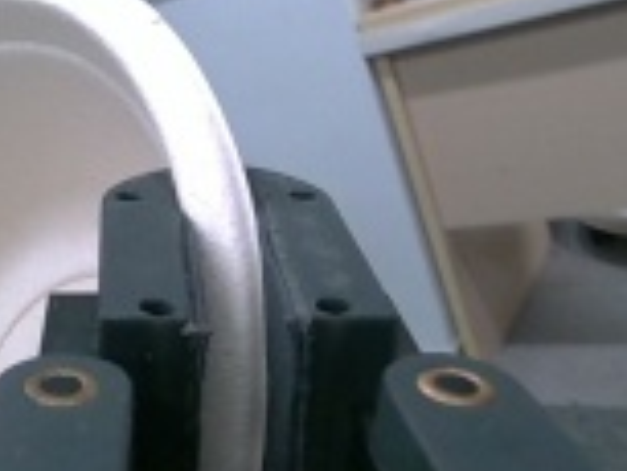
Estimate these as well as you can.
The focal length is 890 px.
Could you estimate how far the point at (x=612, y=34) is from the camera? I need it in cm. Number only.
145.2
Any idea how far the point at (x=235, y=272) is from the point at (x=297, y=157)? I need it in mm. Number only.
1670
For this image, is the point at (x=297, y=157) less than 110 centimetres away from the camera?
No.
